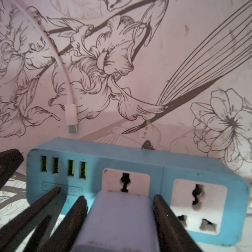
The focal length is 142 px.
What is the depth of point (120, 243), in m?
0.06
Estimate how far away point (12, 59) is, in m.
0.14
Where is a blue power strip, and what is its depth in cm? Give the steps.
Position in the image: (139, 157)
Edges: (26, 161), (246, 209)
Apparent span = √((246 - 26)² + (209 - 161)²) = 225 px
Actual span ≈ 15.8 cm
Depth = focal length × actual span / apparent span = 142 × 15.8 / 225 = 10.0 cm
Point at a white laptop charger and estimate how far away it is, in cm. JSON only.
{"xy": [118, 224], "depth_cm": 7.4}
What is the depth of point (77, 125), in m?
0.13
